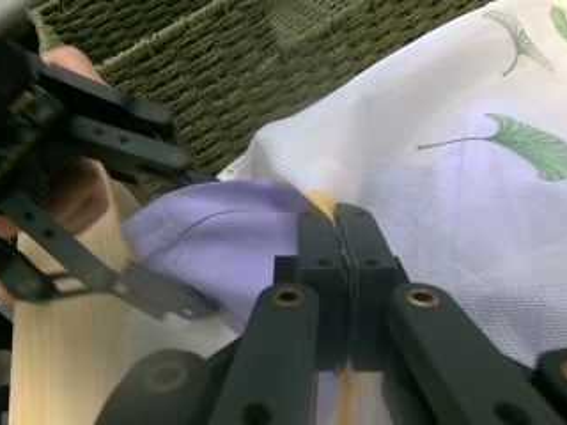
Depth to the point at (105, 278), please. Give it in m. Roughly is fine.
About 0.14 m.
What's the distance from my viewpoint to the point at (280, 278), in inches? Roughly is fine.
About 4 in.
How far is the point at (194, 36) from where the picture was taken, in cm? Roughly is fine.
About 25 cm.
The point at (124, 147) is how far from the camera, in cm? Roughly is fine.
About 16 cm.
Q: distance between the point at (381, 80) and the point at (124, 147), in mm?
About 127 mm.
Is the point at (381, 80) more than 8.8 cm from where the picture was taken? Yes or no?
Yes.
